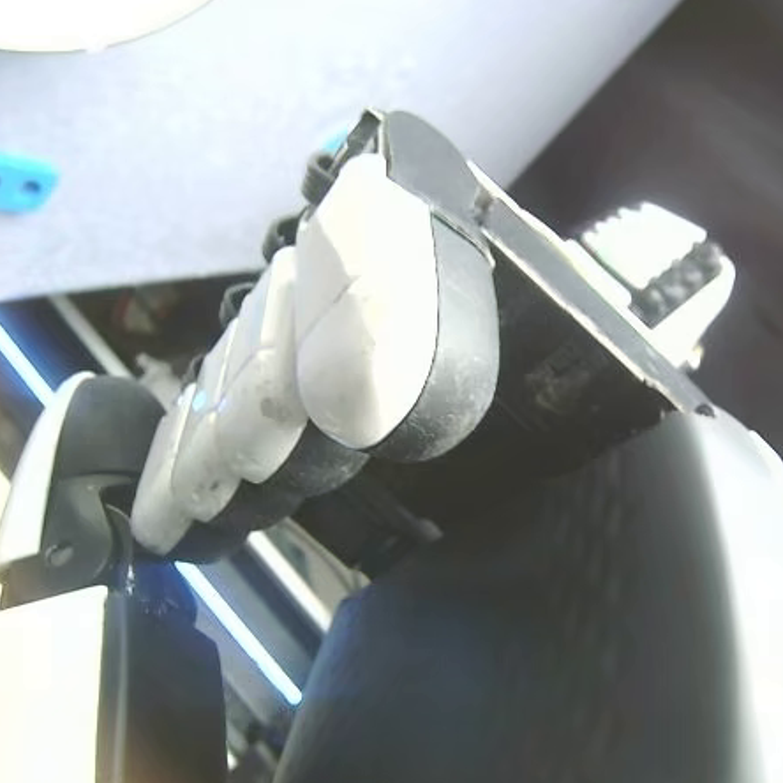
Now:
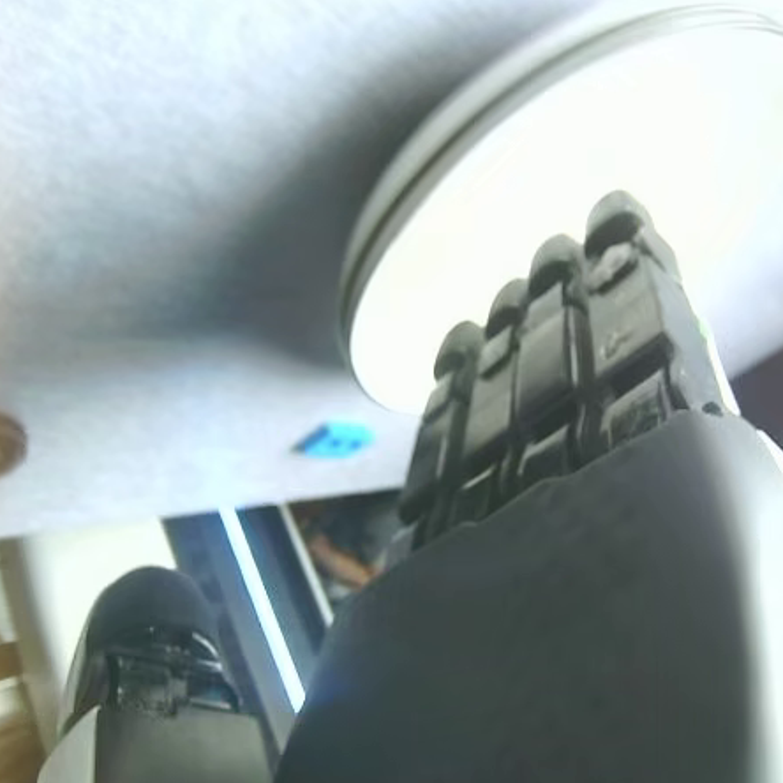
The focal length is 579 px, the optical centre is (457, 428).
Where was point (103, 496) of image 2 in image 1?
out of view
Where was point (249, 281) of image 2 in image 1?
out of view
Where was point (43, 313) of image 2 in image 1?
out of view
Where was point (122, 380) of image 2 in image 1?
out of view
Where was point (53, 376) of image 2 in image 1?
out of view
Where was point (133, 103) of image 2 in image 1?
out of view
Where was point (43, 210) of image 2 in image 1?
out of view
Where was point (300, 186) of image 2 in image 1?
out of view
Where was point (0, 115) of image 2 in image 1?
out of view
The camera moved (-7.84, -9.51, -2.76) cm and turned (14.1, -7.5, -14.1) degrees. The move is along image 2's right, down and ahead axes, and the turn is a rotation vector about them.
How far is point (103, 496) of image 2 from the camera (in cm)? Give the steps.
Same point in image 1: out of view, so can't triangulate
Depth ≈ 27.4 cm
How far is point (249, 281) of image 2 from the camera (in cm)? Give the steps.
Same point in image 1: out of view, so can't triangulate
Depth ≈ 19.2 cm
